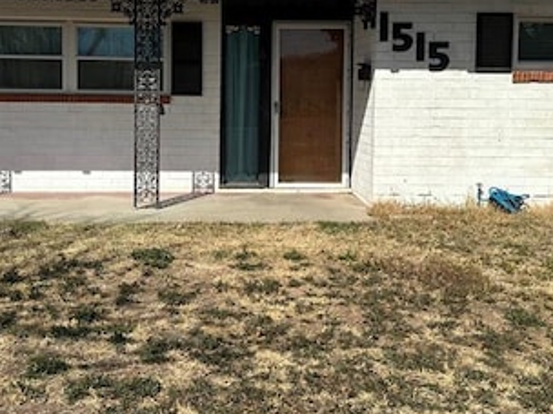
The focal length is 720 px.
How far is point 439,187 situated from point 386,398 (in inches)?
206

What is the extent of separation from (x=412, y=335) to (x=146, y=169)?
5.21 meters

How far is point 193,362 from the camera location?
165 inches

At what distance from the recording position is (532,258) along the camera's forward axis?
262 inches

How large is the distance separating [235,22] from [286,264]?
14.6ft

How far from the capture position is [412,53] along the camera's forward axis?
844cm

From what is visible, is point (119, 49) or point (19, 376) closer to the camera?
point (19, 376)

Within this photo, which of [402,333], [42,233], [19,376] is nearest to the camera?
[19,376]

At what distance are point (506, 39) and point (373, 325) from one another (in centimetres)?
507

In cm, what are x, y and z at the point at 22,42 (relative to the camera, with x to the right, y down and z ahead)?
(-333, -215, 910)

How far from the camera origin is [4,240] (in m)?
6.84

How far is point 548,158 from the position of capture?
28.9 feet

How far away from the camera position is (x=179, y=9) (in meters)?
8.36

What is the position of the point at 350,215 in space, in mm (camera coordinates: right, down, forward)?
(832, 78, 8250)

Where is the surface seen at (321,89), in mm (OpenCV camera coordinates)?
(611, -1619, 9772)

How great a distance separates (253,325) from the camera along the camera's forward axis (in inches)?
188

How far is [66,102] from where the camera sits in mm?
9229

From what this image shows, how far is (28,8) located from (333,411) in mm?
7214

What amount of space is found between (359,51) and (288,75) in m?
1.02

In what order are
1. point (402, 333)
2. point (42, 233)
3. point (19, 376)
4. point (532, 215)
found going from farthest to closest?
point (532, 215) → point (42, 233) → point (402, 333) → point (19, 376)

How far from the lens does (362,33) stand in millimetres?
9132

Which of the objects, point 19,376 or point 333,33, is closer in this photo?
point 19,376

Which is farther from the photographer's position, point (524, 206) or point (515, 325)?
point (524, 206)
